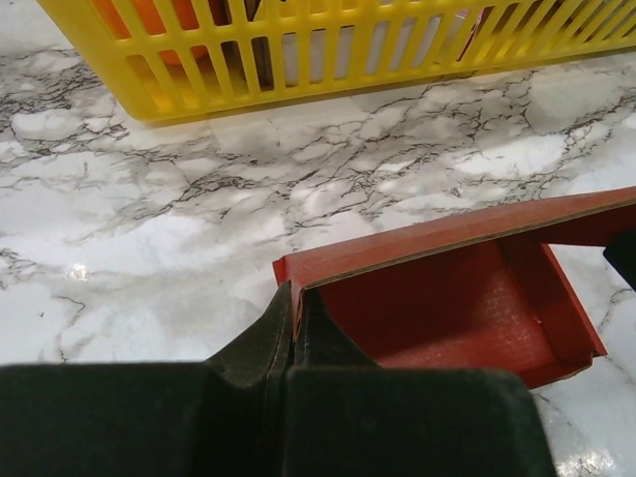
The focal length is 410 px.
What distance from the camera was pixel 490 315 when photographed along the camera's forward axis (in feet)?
0.649

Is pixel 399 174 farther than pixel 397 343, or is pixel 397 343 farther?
pixel 399 174

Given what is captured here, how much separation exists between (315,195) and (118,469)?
0.673 ft

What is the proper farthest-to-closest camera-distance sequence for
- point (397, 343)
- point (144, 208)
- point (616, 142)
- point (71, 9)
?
point (616, 142), point (144, 208), point (397, 343), point (71, 9)

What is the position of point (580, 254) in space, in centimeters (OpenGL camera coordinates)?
(14.7, -0.9, -22.3)

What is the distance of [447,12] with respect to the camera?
202mm

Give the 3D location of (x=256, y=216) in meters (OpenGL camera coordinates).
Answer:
(-0.033, 0.012, -0.222)

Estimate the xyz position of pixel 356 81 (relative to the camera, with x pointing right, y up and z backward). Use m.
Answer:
(0.023, 0.092, -0.239)

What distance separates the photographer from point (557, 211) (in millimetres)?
122

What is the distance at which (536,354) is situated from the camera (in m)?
0.193

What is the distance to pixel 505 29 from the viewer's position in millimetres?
228

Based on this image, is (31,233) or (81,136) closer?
(31,233)

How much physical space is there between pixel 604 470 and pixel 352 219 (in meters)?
0.167

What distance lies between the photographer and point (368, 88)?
26.1 cm

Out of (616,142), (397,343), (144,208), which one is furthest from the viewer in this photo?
(616,142)

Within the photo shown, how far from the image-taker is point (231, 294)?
0.205 m

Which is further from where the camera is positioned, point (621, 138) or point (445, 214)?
point (621, 138)

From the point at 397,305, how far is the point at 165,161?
0.498 ft

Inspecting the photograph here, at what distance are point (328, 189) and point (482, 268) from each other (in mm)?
92

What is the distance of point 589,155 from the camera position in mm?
250

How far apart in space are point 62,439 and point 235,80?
8.62 inches

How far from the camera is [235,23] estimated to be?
0.586 feet

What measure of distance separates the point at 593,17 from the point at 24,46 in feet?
1.158
